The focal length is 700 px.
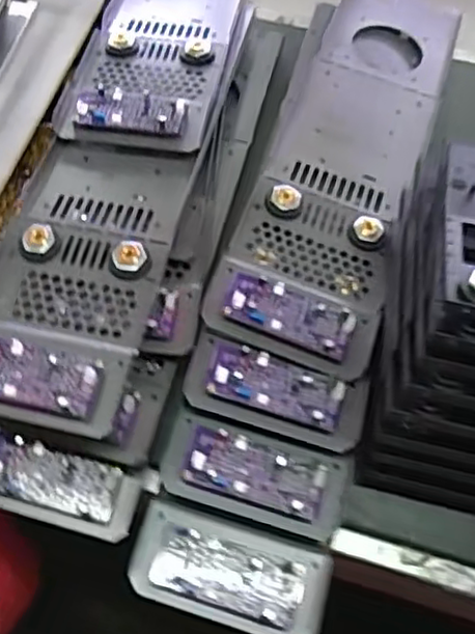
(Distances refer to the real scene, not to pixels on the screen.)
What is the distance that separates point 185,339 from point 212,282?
62 millimetres

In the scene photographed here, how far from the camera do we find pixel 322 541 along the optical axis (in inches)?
22.52

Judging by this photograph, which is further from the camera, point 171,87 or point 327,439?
point 171,87

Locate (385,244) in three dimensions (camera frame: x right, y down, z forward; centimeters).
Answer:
(14.3, -7.2, 68.7)

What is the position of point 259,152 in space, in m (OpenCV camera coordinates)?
(0.024, -0.180, 0.753)

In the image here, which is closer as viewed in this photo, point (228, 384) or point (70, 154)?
point (228, 384)

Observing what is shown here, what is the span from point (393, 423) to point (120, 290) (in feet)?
0.83

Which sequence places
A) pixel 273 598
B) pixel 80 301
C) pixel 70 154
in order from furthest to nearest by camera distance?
pixel 70 154
pixel 80 301
pixel 273 598

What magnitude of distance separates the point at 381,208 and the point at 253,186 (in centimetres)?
13.2

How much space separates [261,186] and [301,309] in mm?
153

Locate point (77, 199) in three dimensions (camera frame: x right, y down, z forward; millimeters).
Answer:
(-156, -114, 661)

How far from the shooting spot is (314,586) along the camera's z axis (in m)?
0.56

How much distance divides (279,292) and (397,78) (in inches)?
14.25

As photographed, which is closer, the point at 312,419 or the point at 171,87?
the point at 312,419

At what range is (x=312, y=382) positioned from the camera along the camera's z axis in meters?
0.60

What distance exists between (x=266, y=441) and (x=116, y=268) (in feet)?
0.65

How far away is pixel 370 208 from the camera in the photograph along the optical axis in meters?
0.72

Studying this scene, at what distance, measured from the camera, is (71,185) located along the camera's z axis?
66.5 centimetres

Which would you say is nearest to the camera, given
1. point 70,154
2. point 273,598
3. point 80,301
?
point 273,598

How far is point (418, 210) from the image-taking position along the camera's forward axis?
62.1 cm

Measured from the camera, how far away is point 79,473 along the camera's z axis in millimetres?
585

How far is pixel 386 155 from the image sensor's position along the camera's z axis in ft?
2.46

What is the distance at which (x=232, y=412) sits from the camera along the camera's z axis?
594mm
